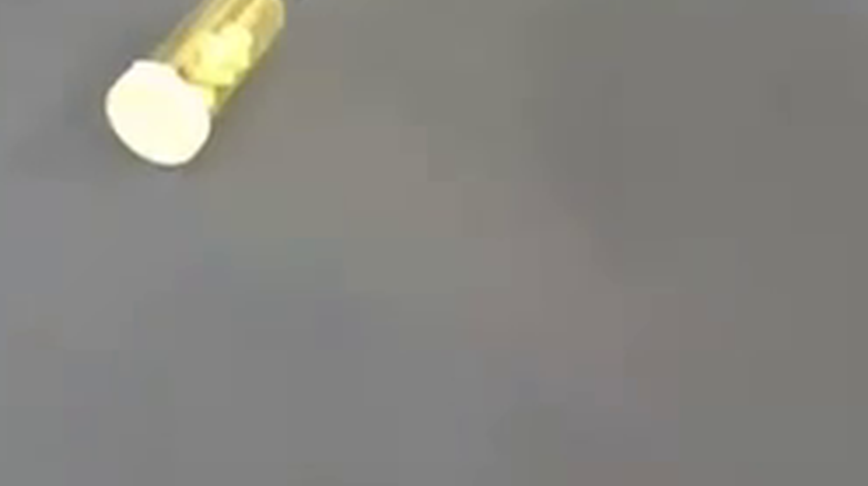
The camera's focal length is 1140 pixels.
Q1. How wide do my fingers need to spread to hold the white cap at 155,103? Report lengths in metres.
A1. 0.026m.

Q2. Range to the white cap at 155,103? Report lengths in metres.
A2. 0.294m.

